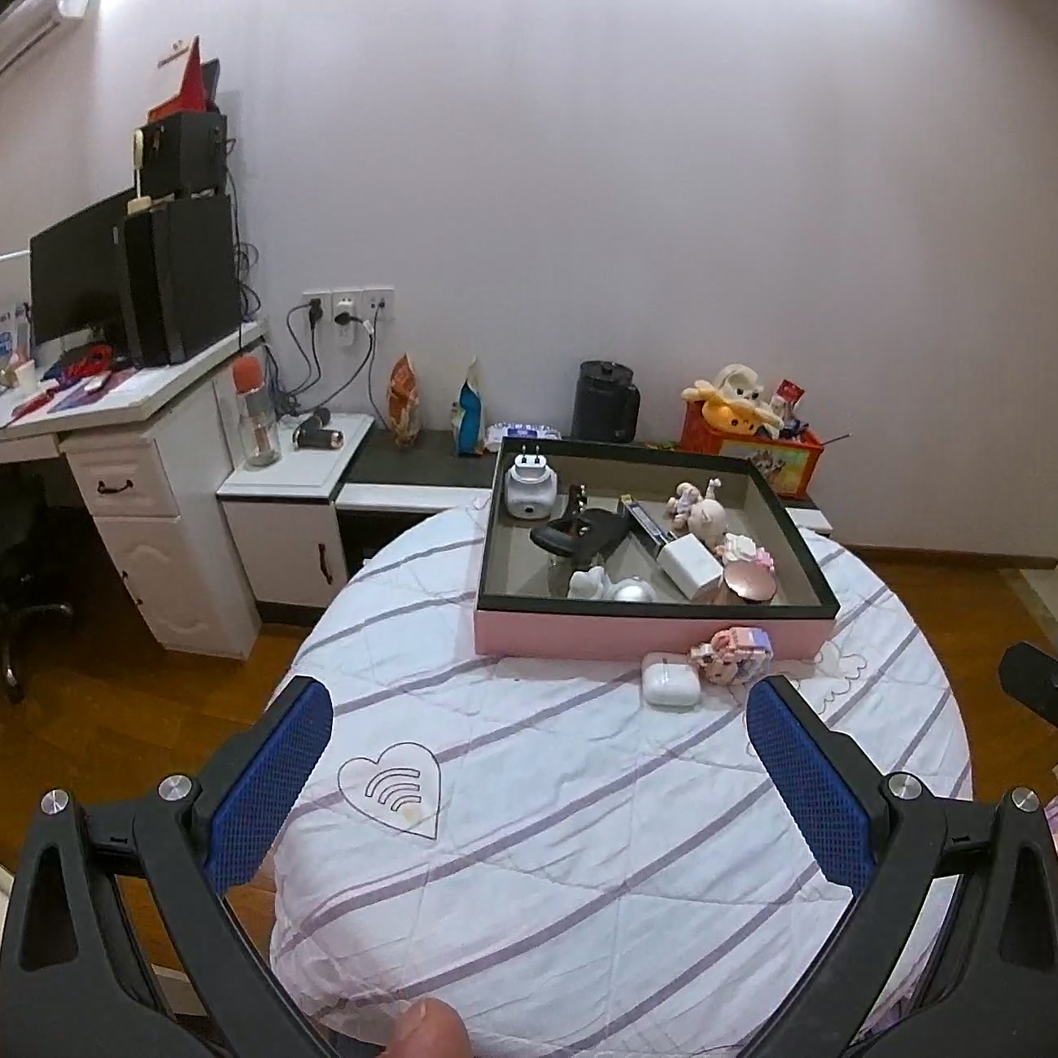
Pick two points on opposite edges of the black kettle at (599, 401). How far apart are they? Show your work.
Real span ≈ 15.5 cm
Edges: (575, 398), (639, 406)
Span in pixels = √((639 − 575)² + (406 − 398)²) = 64 px
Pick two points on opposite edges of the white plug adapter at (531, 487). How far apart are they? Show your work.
Real span ≈ 5.2 cm
Edges: (504, 487), (557, 487)
Span in pixels = 557 − 504 = 53 px
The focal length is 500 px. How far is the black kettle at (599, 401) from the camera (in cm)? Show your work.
Depth = focal length × real span / span in pixels = 500 × 15.5 / 64 = 121.1 cm
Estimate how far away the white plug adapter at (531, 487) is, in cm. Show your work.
Depth = focal length × real span / span in pixels = 500 × 5.2 / 53 = 49.1 cm
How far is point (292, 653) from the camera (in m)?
1.199
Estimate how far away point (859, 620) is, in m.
0.406
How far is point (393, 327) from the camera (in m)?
1.165
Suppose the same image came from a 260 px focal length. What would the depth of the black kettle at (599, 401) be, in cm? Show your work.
Depth = focal length × real span / span in pixels = 260 × 15.5 / 64 = 63.0 cm
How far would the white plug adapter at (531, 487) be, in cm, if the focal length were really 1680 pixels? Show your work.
Depth = focal length × real span / span in pixels = 1680 × 5.2 / 53 = 164.8 cm
